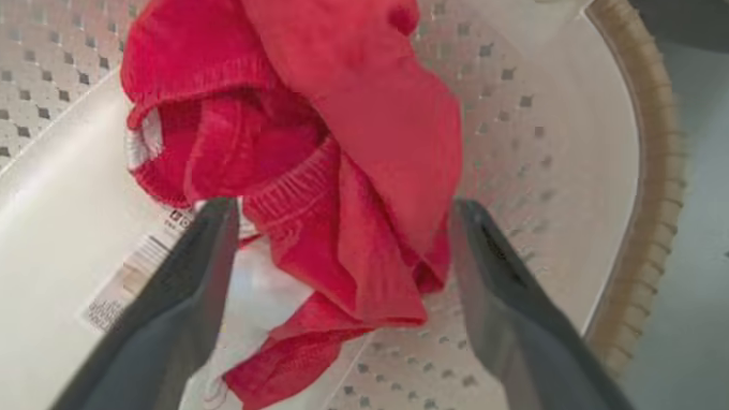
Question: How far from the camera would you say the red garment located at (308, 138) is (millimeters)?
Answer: Its depth is about 213 mm.

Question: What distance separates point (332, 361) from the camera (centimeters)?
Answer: 24.3 cm.

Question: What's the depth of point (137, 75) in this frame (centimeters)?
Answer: It's roughly 21.3 cm from the lens.

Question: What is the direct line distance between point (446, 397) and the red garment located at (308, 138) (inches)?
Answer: Roughly 4.6 in.

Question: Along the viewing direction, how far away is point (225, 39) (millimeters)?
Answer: 210 mm or so.

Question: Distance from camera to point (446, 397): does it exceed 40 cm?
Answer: No.

